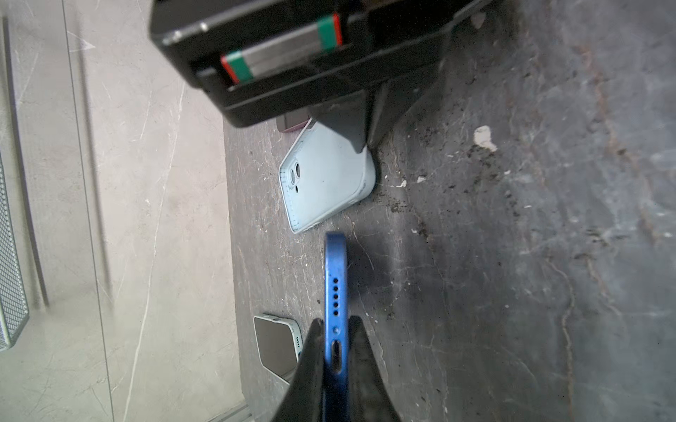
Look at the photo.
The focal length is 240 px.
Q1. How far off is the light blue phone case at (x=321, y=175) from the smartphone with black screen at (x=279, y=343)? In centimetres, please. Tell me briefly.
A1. Roughly 22.7 cm.

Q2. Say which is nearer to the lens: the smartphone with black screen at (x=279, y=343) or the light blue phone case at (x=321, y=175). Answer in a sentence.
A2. It looks like the light blue phone case is nearer.

